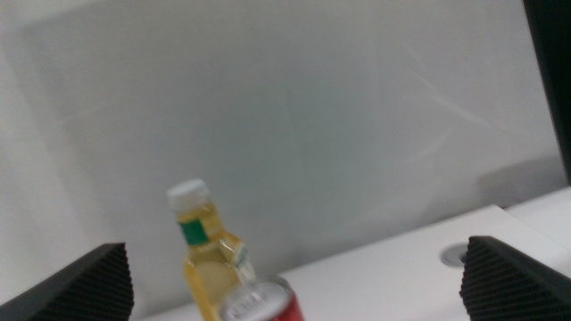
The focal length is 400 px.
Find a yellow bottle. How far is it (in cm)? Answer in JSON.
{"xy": [219, 268], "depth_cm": 41.2}
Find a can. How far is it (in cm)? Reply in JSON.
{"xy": [262, 300], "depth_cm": 27.4}
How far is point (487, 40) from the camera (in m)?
0.618
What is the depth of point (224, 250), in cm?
41.6
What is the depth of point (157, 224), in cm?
60.7
